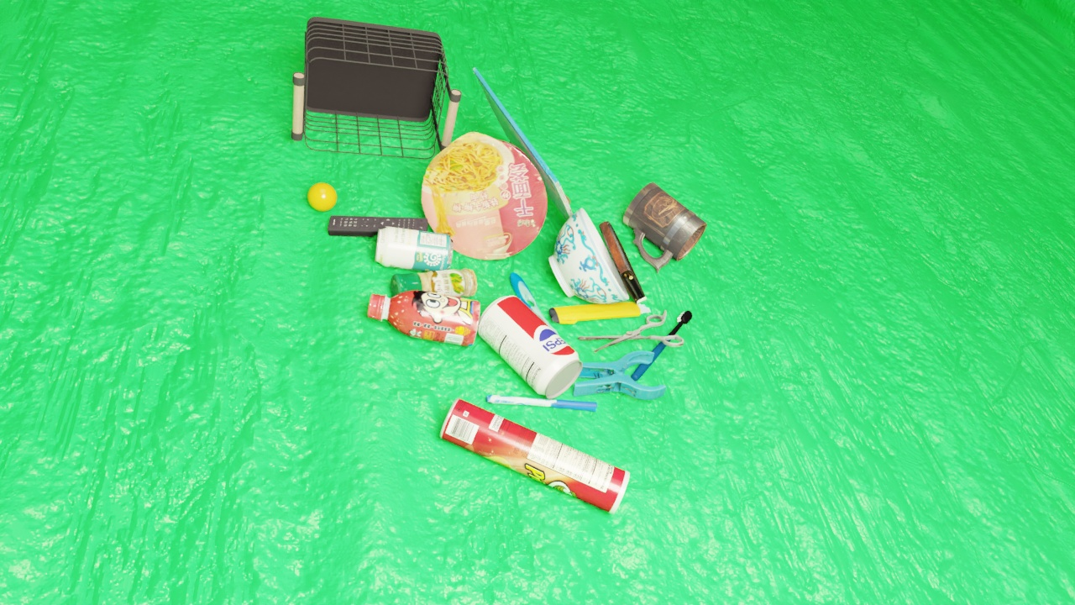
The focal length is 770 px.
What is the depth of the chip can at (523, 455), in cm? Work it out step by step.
Opposite edges: (446, 416), (624, 494)
Real span across the view: about 22.2 cm
Span in the image = sqrt((624 - 446)^2 + (494 - 416)^2) = 194 px
Distance from the camera = focal length * real span / span in the image = 770 * 22.2 / 194 = 88.1 cm
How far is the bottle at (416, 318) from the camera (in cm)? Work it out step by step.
Opposite edges: (369, 305), (478, 325)
Real span across the view: about 14.1 cm
Span in the image = sqrt((478 - 369)^2 + (325 - 305)^2) = 111 px
Distance from the camera = focal length * real span / span in the image = 770 * 14.1 / 111 = 97.8 cm
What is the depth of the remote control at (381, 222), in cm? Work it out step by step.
Opposite edges: (327, 225), (428, 227)
Real span across the view: about 14.1 cm
Span in the image = sqrt((428 - 327)^2 + (227 - 225)^2) = 101 px
Distance from the camera = focal length * real span / span in the image = 770 * 14.1 / 101 = 107.5 cm
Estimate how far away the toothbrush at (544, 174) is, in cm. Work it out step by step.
Opposite edges: (519, 144), (567, 213)
Real span across the view: about 13.9 cm
Span in the image = sqrt((567 - 519)^2 + (213 - 144)^2) = 84 px
Distance from the camera = focal length * real span / span in the image = 770 * 13.9 / 84 = 127.4 cm
